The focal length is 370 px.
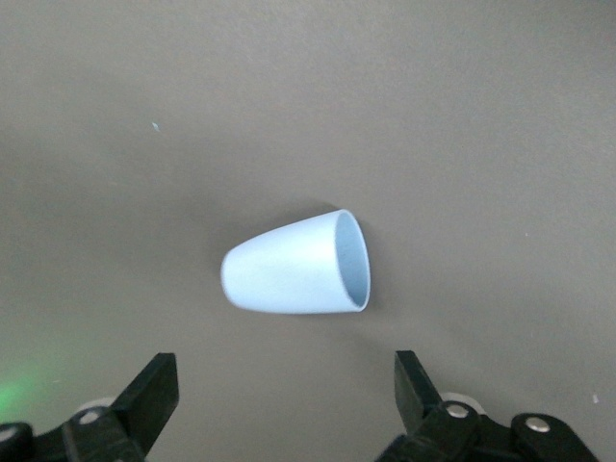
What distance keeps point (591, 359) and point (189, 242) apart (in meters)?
0.36

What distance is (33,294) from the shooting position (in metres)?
0.43

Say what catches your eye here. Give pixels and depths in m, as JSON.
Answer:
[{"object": "small light-blue tapered cup", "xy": [295, 265], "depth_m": 0.262}]

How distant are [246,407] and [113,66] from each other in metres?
0.36

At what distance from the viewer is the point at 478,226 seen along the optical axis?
293 millimetres

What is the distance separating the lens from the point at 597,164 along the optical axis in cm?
26.3

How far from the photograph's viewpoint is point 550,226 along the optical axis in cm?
27.9

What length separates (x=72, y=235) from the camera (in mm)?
399

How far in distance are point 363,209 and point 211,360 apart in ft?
0.74

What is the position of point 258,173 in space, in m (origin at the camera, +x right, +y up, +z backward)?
(-0.046, 0.054, -0.330)

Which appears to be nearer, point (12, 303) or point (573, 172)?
point (573, 172)

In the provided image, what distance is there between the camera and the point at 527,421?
0.328 feet

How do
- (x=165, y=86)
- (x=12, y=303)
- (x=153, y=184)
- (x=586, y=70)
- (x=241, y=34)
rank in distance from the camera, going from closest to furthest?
1. (x=586, y=70)
2. (x=241, y=34)
3. (x=165, y=86)
4. (x=153, y=184)
5. (x=12, y=303)

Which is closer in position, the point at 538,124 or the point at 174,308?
the point at 538,124

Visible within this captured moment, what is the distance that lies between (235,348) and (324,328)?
98 millimetres

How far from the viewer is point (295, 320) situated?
0.35m

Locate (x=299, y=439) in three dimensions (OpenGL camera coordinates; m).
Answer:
(-0.011, -0.209, -0.379)

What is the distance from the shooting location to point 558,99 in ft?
0.86
